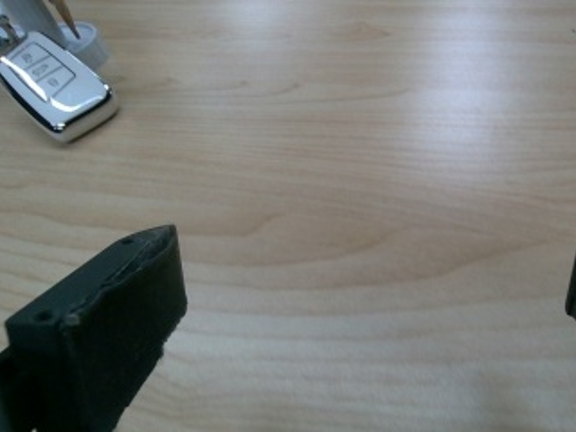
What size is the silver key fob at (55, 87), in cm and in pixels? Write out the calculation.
Real span ≈ 6.3 cm
Edges: (13, 45), (95, 126)
Span in the image = √((95 - 13)² + (126 - 45)²) = 115 px
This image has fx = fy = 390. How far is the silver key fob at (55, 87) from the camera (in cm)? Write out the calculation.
Depth = focal length × real span / span in the image = 390 × 6.3 / 115 = 21.4 cm
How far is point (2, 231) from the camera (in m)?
0.177
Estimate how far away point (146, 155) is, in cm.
20.1
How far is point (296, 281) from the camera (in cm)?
14.8
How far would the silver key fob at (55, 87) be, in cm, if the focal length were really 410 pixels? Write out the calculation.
Depth = focal length × real span / span in the image = 410 × 6.3 / 115 = 22.5 cm
